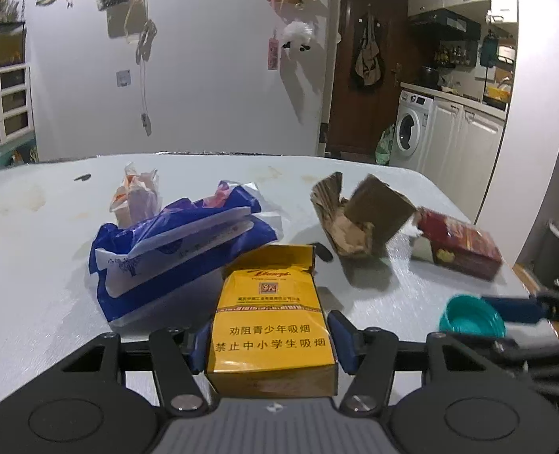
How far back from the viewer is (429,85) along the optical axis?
2.268 meters

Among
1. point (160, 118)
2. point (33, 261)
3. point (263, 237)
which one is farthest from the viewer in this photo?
point (160, 118)

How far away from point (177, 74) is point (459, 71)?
258.6cm

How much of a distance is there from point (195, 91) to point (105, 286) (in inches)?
33.93

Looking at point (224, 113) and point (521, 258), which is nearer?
point (224, 113)

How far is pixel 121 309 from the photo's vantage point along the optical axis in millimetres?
149

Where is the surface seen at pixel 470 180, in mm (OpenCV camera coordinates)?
(1202, -311, 1568)

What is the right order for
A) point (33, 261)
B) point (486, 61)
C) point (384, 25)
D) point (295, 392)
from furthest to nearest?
point (384, 25)
point (486, 61)
point (33, 261)
point (295, 392)

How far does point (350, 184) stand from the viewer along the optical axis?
0.369m

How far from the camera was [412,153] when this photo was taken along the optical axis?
2.336 meters

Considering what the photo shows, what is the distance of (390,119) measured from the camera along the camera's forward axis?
2.803 m

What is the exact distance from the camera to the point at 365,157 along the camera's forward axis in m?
2.952

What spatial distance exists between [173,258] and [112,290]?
0.135 ft

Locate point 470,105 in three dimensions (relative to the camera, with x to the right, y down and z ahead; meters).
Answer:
(1.209, -0.791, 1.478)

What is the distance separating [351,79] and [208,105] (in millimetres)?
2268

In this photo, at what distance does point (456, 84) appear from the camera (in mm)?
2194

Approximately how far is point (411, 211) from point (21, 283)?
33.1 centimetres

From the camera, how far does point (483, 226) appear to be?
4.625 feet

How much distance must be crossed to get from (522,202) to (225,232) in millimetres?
1524

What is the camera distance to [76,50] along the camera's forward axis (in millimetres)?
727

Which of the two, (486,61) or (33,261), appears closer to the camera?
(33,261)

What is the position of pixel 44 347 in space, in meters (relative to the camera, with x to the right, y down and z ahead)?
(-0.149, 0.073, 0.131)

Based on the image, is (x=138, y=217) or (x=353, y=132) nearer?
(x=138, y=217)
